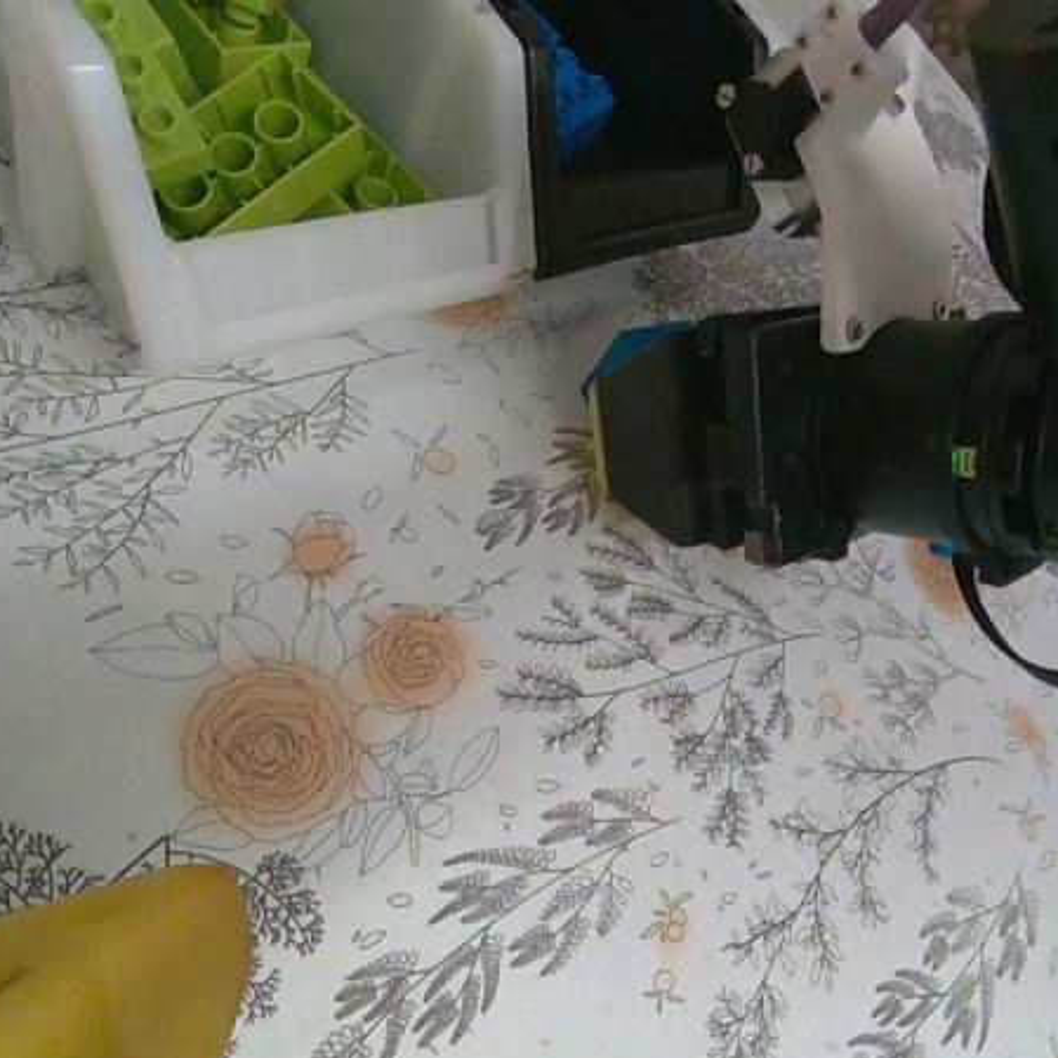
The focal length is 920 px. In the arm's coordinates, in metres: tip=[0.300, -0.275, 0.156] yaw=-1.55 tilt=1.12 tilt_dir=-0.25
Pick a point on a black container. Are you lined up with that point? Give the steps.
Black container: at (658, 182)
Going straight down, the gripper lands at: (362, 1053)
Error right in the image: about 0.045 m
Error up in the image: about 0.269 m
Image right, in the arm's axes = (cos(yaw), sin(yaw)) = (cos(-1.55), sin(-1.55)) = (0.021, -1.000)
Image up, in the arm's axes = (-sin(yaw), cos(yaw)) = (1.000, 0.021)
Move = error right * image right + error up * image up = 0.045 * (0.021, -1.000) + 0.269 * (1.000, 0.021) = (0.270, -0.039) m
Target = tip + move = (0.300, -0.275) + (0.270, -0.039) = (0.570, -0.314) m
Length of the move = sqrt(0.270^2 + (-0.039)^2) = 0.273 m
Lined up (within 0.02 m)? 0.273 >= 0.02, so no
